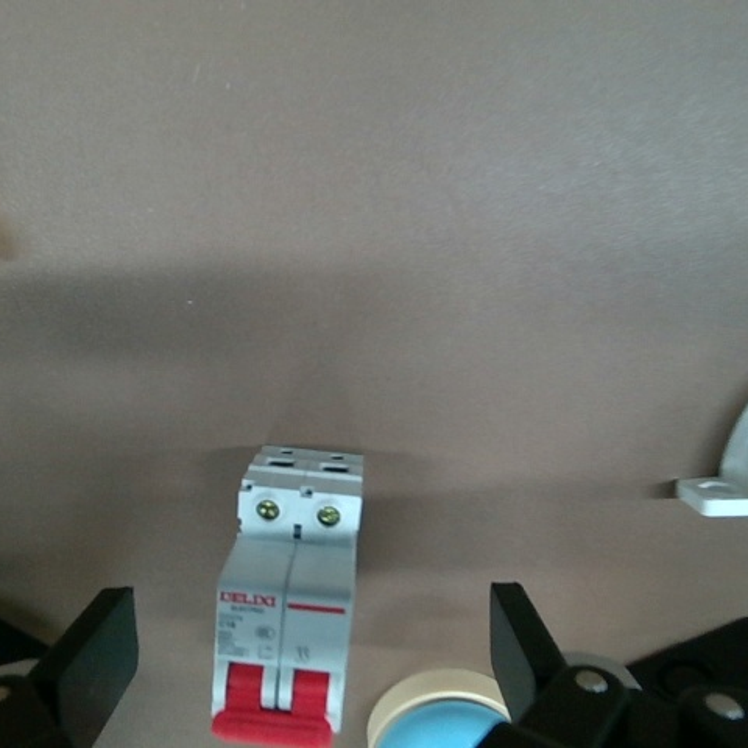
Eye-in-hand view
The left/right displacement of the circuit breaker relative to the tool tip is 0.6 cm left.
